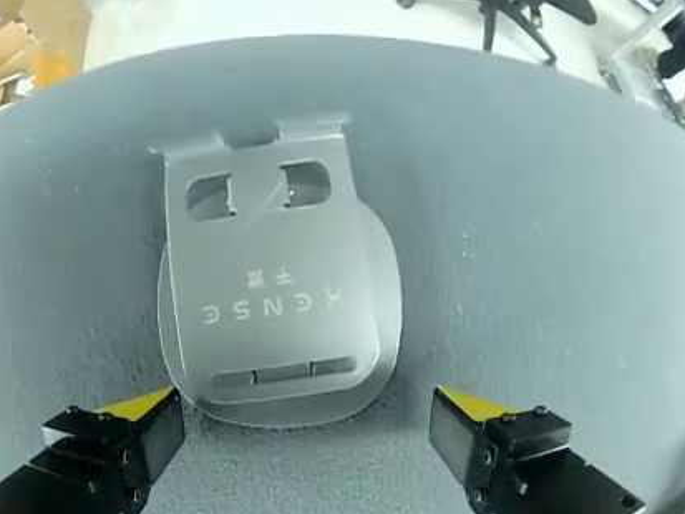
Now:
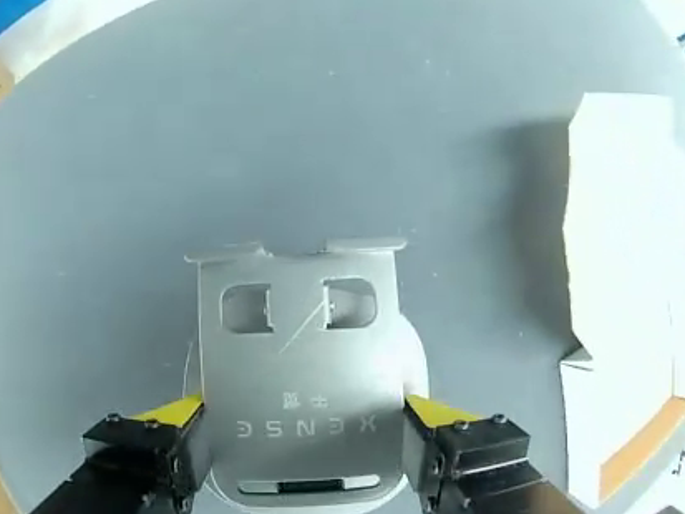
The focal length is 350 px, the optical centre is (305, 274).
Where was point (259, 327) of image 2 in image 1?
moved
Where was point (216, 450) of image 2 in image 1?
moved
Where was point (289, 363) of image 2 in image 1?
moved
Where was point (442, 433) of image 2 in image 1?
on the gripper
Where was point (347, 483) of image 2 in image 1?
moved
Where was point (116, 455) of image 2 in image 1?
on the gripper
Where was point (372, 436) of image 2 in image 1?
moved
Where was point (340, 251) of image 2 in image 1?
moved
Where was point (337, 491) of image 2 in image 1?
moved
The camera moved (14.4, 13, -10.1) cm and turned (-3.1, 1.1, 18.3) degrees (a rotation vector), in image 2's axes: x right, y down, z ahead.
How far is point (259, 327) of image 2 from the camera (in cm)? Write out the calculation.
In image 1: it moved, so can't triangulate
Estimated depth ≈ 10.9 cm
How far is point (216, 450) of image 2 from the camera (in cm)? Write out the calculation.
In image 1: it moved, so can't triangulate
Estimated depth ≈ 9.9 cm
